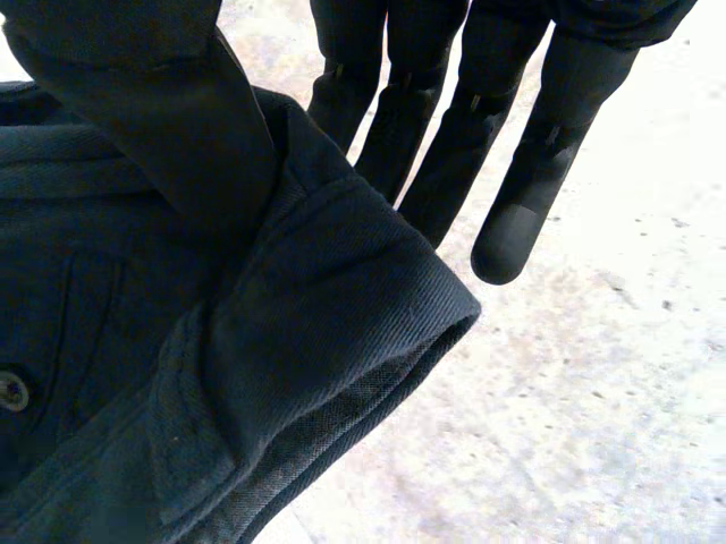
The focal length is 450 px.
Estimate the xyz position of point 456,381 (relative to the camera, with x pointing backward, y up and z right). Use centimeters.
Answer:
(-63.7, -16.1, 13.9)

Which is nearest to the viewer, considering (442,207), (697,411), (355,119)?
(442,207)

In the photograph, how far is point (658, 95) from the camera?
0.640 meters

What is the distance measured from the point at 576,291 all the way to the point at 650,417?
0.186m

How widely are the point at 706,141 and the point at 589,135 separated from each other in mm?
151

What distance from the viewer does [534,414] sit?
0.610 metres

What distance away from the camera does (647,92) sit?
25.34 inches

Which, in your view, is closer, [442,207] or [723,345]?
[442,207]

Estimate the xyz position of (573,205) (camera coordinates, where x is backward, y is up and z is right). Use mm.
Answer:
(-641, 90, 309)

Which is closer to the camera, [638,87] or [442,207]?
[442,207]

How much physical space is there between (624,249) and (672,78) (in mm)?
263

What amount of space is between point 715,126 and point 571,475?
0.522 metres

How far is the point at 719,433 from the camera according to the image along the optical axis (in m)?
0.564

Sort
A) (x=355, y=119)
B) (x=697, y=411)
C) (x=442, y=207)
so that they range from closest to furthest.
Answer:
(x=442, y=207), (x=355, y=119), (x=697, y=411)

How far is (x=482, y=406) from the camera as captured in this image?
62.5cm

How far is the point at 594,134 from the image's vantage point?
0.650m

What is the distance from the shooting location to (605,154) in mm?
642

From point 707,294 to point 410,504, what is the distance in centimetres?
49.4

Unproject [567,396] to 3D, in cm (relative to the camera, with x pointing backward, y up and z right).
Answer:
(-60.5, -17.4, 28.4)

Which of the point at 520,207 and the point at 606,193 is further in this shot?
the point at 606,193

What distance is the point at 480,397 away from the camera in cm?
62.8

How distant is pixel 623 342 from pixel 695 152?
0.940 feet

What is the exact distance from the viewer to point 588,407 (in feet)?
1.963
